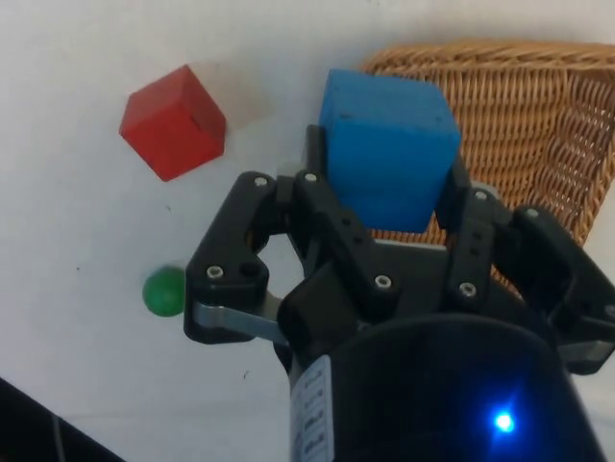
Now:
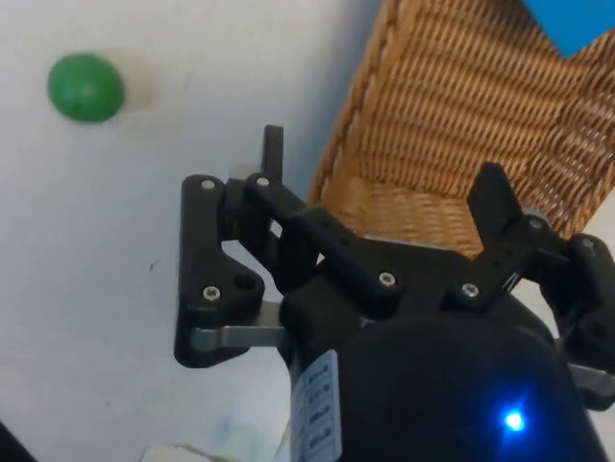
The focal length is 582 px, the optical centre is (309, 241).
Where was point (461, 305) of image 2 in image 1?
on the gripper
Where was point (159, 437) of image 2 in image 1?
out of view
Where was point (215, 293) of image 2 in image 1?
moved
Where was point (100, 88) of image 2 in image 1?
[176, 291]
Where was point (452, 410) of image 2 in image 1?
on the gripper
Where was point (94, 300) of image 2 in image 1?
[212, 396]
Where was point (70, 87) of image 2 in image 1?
[157, 296]
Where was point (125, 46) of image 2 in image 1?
[186, 251]
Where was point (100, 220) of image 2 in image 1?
[201, 349]
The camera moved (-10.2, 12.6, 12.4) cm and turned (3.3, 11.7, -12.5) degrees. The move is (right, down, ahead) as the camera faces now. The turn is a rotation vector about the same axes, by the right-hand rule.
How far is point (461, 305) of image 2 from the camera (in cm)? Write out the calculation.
Match in image 1: it moves with the camera, so can't triangulate
Estimated depth ≈ 13.6 cm
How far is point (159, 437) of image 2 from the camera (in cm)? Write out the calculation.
Match in image 1: out of view, so can't triangulate
Estimated depth ≈ 66.4 cm
